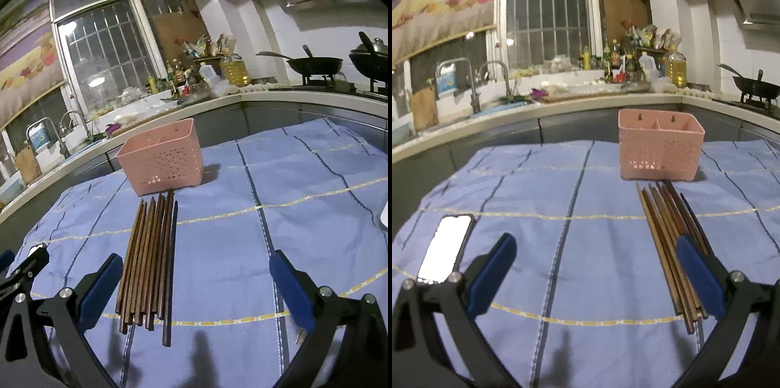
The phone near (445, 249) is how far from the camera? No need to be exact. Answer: About 234 mm.
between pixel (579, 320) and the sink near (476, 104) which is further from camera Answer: The sink near (476, 104).
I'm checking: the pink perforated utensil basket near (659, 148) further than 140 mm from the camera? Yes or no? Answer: Yes.
